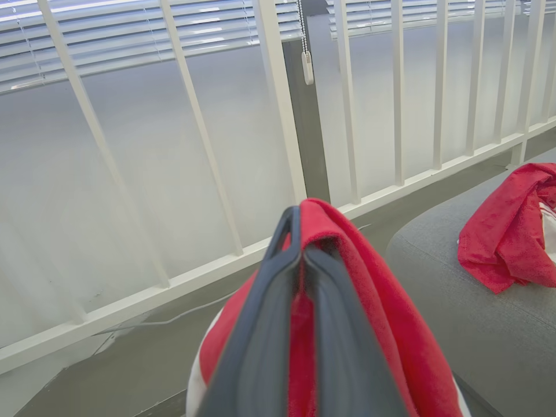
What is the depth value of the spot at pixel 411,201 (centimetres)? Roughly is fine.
121 cm
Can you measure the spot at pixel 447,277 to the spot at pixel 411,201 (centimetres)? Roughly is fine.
78 cm
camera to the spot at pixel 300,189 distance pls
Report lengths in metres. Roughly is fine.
0.76 m
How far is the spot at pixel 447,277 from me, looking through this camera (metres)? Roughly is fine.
0.50 m
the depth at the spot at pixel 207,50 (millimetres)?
649 mm
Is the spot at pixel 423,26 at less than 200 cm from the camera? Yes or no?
yes
